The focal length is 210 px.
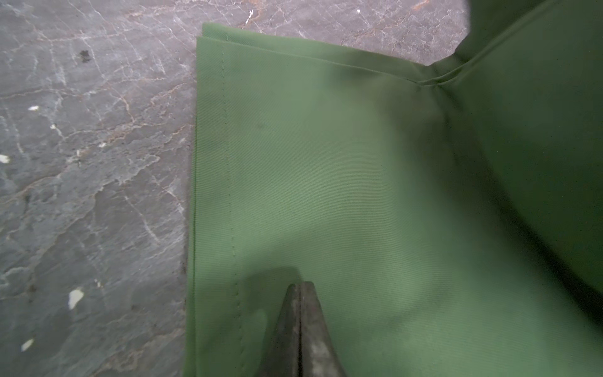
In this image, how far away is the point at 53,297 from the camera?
81 millimetres

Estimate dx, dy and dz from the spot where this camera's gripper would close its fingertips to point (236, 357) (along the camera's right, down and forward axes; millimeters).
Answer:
(-27, 19, -7)

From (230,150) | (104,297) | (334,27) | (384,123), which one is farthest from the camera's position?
(334,27)

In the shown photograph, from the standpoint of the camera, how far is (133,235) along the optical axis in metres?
0.095

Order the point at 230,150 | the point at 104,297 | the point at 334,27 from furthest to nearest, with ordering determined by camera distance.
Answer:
the point at 334,27
the point at 230,150
the point at 104,297

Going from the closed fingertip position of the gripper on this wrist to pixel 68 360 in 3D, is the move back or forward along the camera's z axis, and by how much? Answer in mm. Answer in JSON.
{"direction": "back", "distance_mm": 20}

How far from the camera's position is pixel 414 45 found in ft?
0.703

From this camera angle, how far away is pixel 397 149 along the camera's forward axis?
0.134 meters

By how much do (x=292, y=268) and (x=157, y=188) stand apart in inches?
3.01

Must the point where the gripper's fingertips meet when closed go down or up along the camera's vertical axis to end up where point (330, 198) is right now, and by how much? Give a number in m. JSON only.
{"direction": "up", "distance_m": 0.042}

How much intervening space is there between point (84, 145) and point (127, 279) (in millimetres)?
67

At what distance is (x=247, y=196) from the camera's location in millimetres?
112

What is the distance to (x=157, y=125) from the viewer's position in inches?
4.60

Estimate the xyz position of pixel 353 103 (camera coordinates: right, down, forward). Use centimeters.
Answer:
(3.6, -5.0, 14.6)

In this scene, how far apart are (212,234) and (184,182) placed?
1.16 inches

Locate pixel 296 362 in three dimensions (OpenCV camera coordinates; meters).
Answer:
(-0.001, 0.050, 0.062)

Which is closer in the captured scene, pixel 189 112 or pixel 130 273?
pixel 130 273

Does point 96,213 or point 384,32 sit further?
point 384,32

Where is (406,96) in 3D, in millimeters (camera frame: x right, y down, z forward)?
(82, -61, 165)

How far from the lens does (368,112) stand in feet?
0.475

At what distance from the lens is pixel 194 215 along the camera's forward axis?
0.104m

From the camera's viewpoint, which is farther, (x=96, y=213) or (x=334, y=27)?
(x=334, y=27)

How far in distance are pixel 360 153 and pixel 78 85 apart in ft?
0.530

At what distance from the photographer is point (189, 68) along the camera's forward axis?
0.136 meters

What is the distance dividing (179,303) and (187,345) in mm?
15

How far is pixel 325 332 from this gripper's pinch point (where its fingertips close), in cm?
2.6
